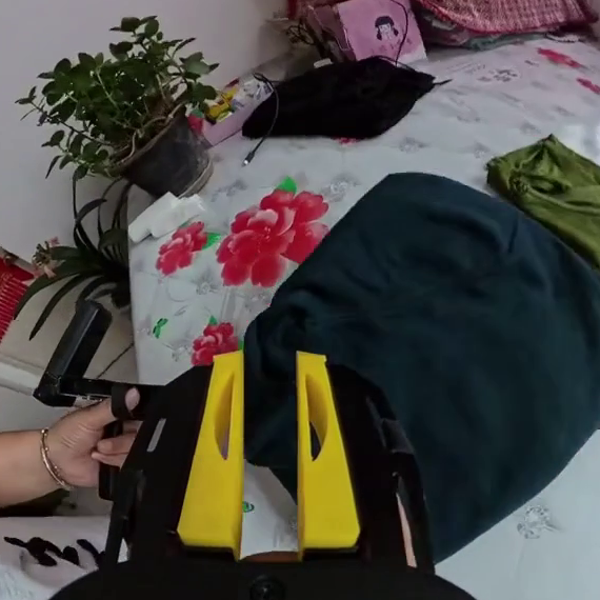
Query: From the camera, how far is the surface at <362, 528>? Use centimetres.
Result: 5.3 centimetres or so.
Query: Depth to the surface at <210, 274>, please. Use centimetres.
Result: The surface at <210, 274> sits about 47.2 centimetres away.
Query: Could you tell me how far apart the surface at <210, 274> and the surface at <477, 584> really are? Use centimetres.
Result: Roughly 52.4 centimetres.
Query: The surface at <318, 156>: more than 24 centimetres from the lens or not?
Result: yes
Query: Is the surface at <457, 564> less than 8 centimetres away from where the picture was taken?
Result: no
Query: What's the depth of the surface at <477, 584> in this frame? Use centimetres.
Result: That's 14.8 centimetres.
